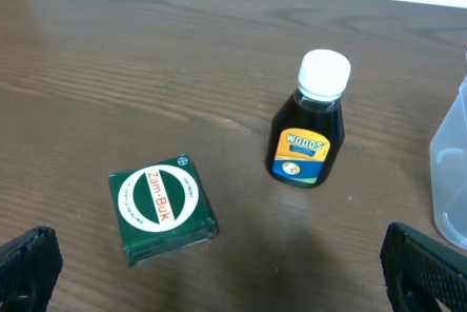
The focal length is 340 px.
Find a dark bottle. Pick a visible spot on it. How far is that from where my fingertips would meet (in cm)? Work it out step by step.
Where the fingertips would meet: pixel (209, 244), depth ≈ 9.5 cm
Dark bottle: pixel (307, 122), depth ≈ 23.6 cm
Ahead = object depth - fingertip depth = 23.6 - 9.5 = 14.1 cm
Right of the fingertips ≈ 6.6 cm
Down from the fingertips ≈ -3.4 cm
Straight-line distance = sqrt(ahead^2 + right^2 + down^2) = sqrt(14.1^2 + 6.6^2 + (-3.4)^2) = 15.9 cm
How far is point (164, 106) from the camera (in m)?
0.351
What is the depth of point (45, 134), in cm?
32.0
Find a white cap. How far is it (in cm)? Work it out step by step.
Location: (326, 64)
Edge pixels: (317, 100), (330, 51)
Size in the image = sqrt((330 - 317)^2 + (100 - 51)^2) = 51 px
Real size ≈ 3.3 cm
Depth = focal length * real size / size in the image = 340 * 3.3 / 51 = 22.0 cm
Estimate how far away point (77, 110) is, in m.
0.345
